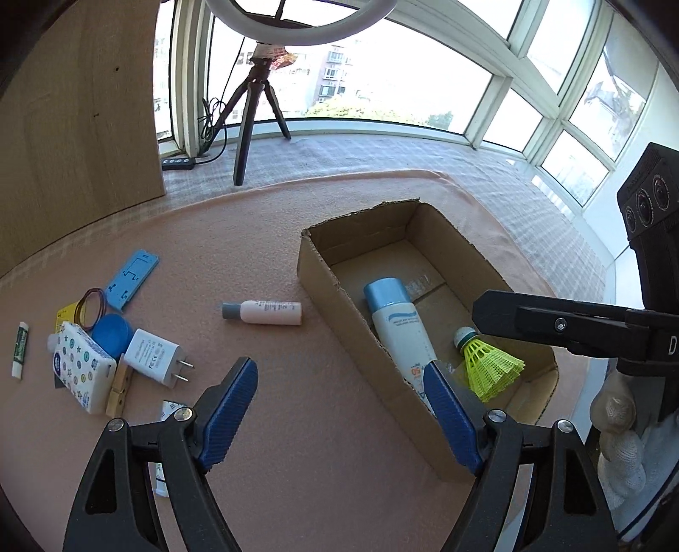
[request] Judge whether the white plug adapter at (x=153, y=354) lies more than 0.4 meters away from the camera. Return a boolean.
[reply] false
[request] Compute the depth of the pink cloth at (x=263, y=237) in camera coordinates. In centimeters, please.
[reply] 28.9 centimeters
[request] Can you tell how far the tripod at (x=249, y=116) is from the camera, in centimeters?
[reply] 29.7 centimeters
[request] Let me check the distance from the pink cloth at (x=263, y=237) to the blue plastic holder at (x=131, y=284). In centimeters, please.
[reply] 16.2 centimeters
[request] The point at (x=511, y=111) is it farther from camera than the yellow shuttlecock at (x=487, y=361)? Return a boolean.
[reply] true
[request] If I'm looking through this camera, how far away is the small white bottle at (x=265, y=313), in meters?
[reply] 0.219 meters
